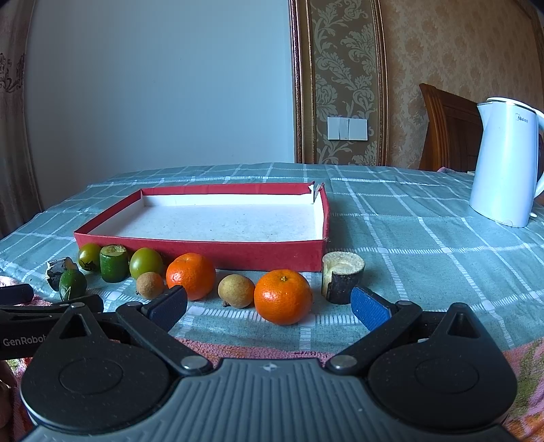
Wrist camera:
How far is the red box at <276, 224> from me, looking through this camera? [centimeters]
33.5 centimeters

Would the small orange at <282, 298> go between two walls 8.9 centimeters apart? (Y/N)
Y

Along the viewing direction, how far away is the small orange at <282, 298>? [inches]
6.5 inches

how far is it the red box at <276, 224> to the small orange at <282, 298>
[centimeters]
17.6 centimeters

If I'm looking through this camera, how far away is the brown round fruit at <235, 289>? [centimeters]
18.7 centimeters

